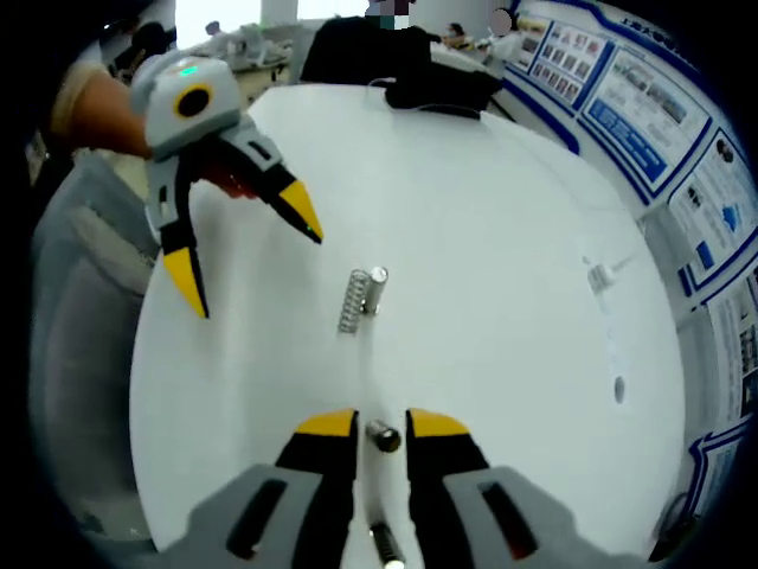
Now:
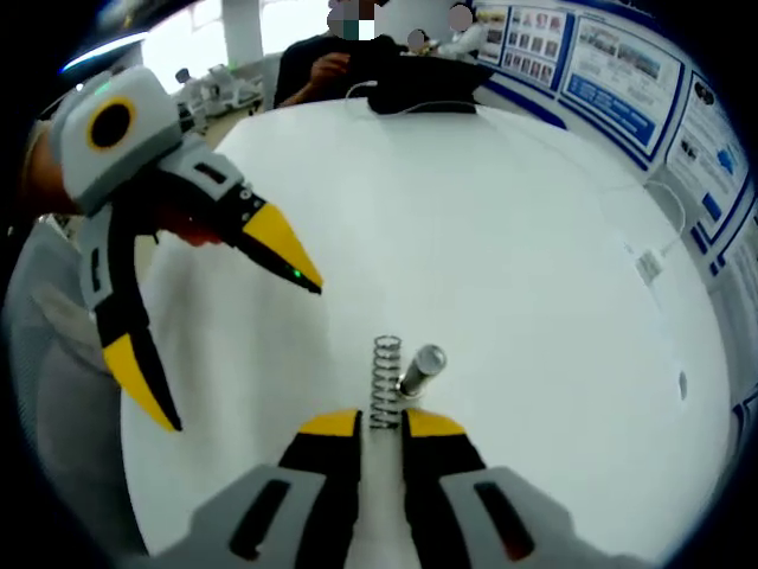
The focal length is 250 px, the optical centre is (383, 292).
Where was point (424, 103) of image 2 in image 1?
[435, 104]
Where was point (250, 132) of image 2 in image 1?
[277, 101]
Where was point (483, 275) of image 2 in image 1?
[441, 252]
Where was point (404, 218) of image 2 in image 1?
[391, 200]
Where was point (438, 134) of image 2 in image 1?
[439, 135]
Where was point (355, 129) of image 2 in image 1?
[370, 116]
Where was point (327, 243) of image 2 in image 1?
[330, 209]
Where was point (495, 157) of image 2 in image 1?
[483, 163]
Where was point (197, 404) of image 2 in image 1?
[211, 312]
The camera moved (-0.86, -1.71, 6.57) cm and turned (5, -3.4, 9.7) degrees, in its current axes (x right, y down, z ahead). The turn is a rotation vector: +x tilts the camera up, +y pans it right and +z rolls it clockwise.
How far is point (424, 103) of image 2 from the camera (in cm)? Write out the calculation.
Same point in image 1: (435, 104)
Lens distortion: too large to triangulate
Depth by eye ≈ 35.6 cm
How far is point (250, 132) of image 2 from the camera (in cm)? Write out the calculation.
Same point in image 1: (277, 101)
Lens distortion: too large to triangulate
Depth by eye ≈ 33.4 cm
